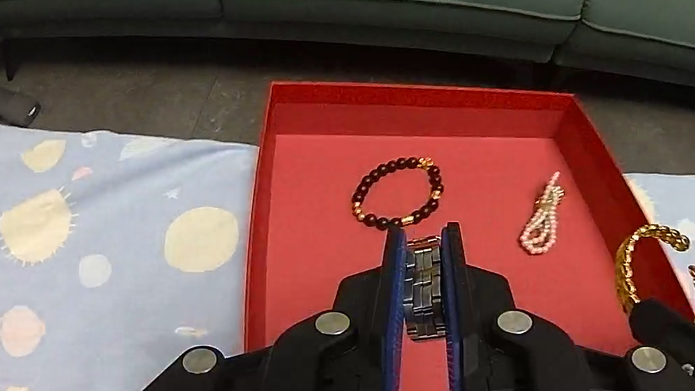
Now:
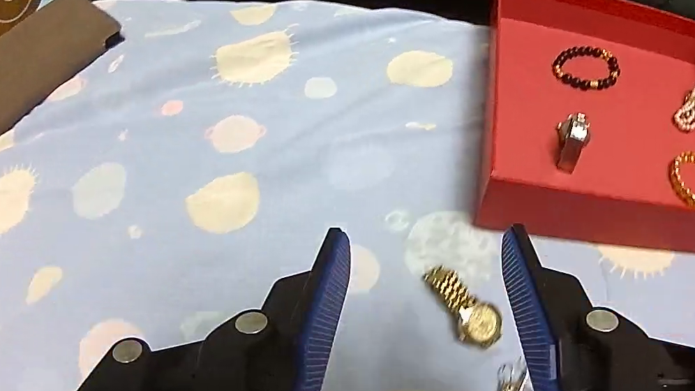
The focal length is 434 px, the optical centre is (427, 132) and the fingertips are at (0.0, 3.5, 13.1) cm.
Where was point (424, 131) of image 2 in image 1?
[194, 338]
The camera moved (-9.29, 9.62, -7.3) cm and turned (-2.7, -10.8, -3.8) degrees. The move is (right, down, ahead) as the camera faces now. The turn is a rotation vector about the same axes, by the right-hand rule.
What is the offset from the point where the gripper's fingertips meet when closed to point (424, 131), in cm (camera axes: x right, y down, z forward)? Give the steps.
Same point in image 1: (194, 338)
Lens distortion: too large to triangulate
Estimated depth ≈ 29.3 cm
Right of the camera = (x - centre x) · depth / focal length = (424 - 427) · 29.3 / 434 = -0.2 cm
Down from the camera = (y - centre y) · depth / focal length = (131 - 132) · 29.3 / 434 = -0.1 cm
From the fingertips = (right, down, depth) - fingertips = (-0.2, -0.1, 29.3) - (0.0, 3.5, 13.1) = (-0.2, -3.6, 16.2) cm
Is that point where the fingertips would close? no
